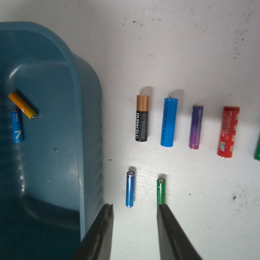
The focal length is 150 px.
Operator: Starting from the current fingertip position, how should the arm move in the gripper frame to reach the black-and-copper battery near (142, 118)?
A. right 1 centimeter, down 3 centimeters and forward 8 centimeters
B. right 1 centimeter, up 3 centimeters and forward 8 centimeters
Robot: B
Operator: Tell me the horizontal and vertical moves to align the end effector with the blue battery near (17, 126).
A. left 16 centimeters and up 0 centimeters
B. right 16 centimeters and up 0 centimeters
Robot: A
Operator: How far forward of the tool tip is the purple battery near (196, 126), along the tool axis?
A. 7 centimeters
B. 4 centimeters
Robot: A
Operator: What's nearer the fingertips, the sky-blue battery near (168, 122) or the orange battery near (22, 106)?
A. the sky-blue battery
B. the orange battery
Robot: A
Operator: How far should you strafe to line up with the purple battery near (196, 126)?
A. right 7 centimeters
B. left 7 centimeters
Robot: A
Operator: Along the hand's up/down axis, how far is the purple battery near (196, 126) from the gripper's pointing line?
A. down 2 centimeters
B. up 2 centimeters
Robot: B
